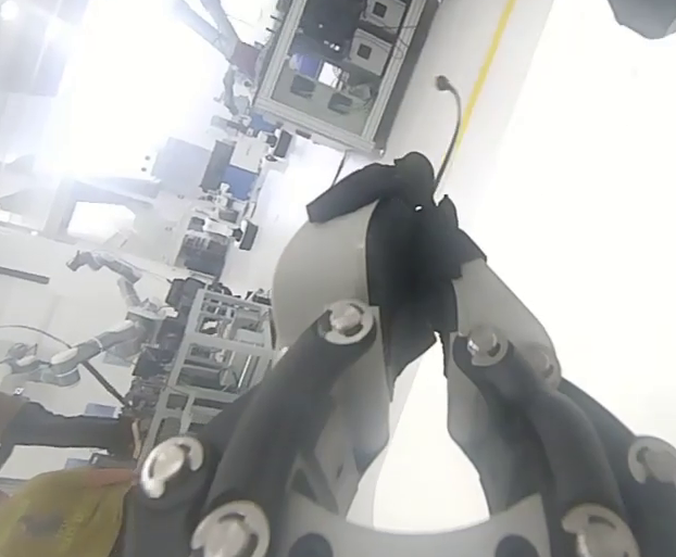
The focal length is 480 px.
the spot at <620, 249> camera distance: 33.0cm
nearer the camera, the spot at <402, 455> or the spot at <612, 483>: the spot at <612, 483>
the spot at <117, 377> depth value: 428.7cm
